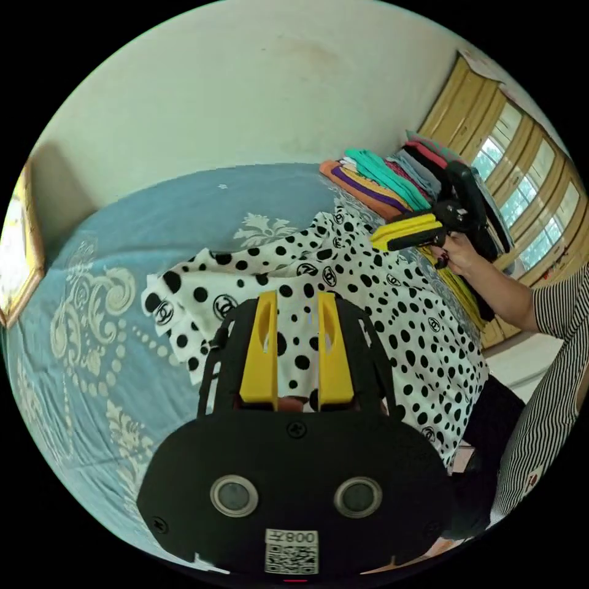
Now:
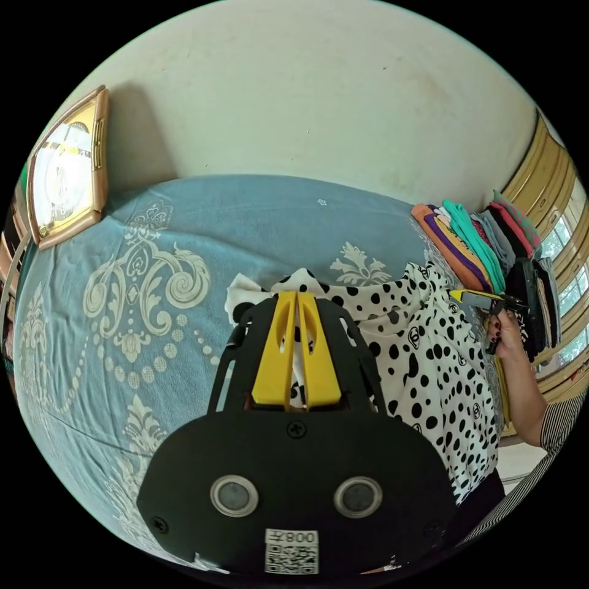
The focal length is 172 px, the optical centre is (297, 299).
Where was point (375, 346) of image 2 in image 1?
[286, 288]
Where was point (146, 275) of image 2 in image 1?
[89, 301]
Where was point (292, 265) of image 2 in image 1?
[198, 248]
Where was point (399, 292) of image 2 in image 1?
[306, 240]
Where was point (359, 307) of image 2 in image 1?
[265, 263]
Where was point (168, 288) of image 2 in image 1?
[107, 303]
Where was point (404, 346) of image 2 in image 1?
[319, 285]
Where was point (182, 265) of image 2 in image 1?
[113, 281]
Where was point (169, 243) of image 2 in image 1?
[100, 268]
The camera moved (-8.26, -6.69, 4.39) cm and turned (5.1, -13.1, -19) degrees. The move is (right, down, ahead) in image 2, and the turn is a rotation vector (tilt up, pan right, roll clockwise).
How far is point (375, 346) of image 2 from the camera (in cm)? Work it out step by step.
Match in image 1: (286, 288)
Lens distortion: too large to triangulate
Depth ≈ 29.1 cm
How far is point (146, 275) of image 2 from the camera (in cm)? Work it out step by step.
Match in image 1: (89, 301)
Lens distortion: too large to triangulate
Depth ≈ 25.2 cm
